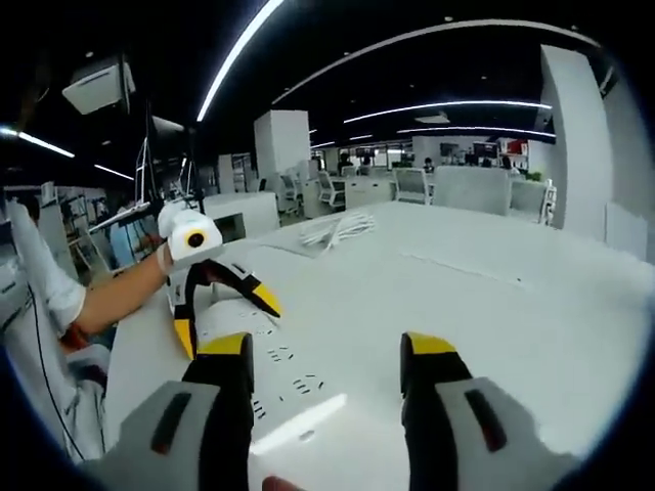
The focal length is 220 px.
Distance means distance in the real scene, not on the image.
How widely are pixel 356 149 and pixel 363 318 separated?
211.18 inches

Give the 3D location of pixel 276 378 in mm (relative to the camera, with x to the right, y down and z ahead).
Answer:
(-48, 131, 177)

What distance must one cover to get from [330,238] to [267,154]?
489.9 cm

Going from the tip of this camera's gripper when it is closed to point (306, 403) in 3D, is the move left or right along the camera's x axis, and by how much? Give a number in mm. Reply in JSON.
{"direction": "left", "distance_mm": 29}

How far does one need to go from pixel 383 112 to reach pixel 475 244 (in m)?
4.965

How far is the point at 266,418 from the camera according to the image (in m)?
0.133

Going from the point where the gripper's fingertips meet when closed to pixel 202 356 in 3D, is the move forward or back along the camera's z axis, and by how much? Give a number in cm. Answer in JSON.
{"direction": "back", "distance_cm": 5.1}

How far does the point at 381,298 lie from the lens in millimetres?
299

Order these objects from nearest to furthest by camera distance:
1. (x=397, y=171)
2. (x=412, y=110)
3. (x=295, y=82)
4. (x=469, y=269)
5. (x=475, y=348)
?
(x=475, y=348) → (x=469, y=269) → (x=397, y=171) → (x=295, y=82) → (x=412, y=110)

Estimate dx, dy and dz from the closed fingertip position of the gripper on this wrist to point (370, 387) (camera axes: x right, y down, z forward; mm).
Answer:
(29, 75, 35)

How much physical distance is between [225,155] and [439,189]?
551.9 cm

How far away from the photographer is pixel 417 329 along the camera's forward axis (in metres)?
0.226

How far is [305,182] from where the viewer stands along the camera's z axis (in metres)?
3.994

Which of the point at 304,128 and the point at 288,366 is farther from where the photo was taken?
the point at 304,128

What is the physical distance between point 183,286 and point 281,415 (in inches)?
7.81

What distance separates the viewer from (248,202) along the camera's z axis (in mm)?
2018

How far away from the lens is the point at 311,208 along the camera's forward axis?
3.986 m

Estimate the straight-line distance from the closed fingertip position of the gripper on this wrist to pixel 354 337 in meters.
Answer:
0.118

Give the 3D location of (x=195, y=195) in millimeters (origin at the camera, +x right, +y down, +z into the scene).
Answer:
(-988, -364, 1392)

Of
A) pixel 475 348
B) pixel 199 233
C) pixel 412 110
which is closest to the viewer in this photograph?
pixel 475 348

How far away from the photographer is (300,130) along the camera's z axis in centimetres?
469.4

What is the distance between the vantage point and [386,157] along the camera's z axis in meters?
4.600

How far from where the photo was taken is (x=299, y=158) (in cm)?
480.1

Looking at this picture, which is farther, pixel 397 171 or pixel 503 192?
pixel 397 171

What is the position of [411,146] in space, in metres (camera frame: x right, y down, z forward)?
(1.994, -2.279, 4.421)

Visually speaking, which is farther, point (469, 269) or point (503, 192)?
point (503, 192)

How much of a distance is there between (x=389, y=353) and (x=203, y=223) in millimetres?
263
